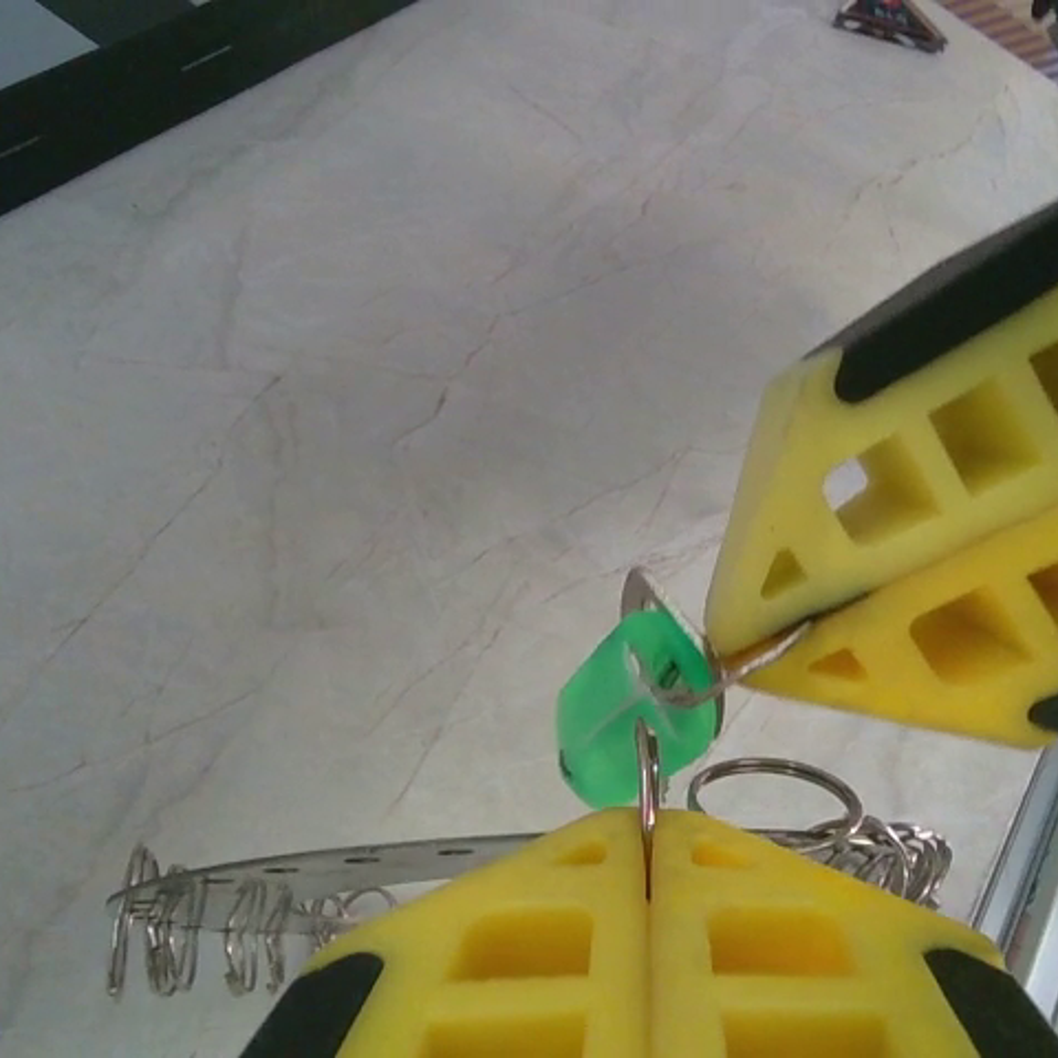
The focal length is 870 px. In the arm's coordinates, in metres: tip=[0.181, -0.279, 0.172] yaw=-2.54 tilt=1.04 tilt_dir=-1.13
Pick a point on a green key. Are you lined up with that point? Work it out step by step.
Green key: pixel (613, 715)
Where the gripper would land if lowered straight down: (487, 981)
Gap right in the image ≈ -0.001 m
Gap up in the image ≈ 0.019 m
Image right, in the arm's axes = (cos(yaw), sin(yaw)) = (cos(-2.54), sin(-2.54)) = (-0.824, -0.566)
Image up, in the arm's axes = (-sin(yaw), cos(yaw)) = (0.566, -0.824)
Move = gap right · image right + gap up · image up = -0.001 · (-0.824, -0.566) + 0.019 · (0.566, -0.824) = (0.012, -0.015) m
Target = tip + move = (0.181, -0.279) + (0.012, -0.015) = (0.193, -0.294) m
Length of the move = √(0.012² + (-0.015)²) = 0.019 m
Lined up (within 0.02 m)? 0.019 < 0.02, so yes
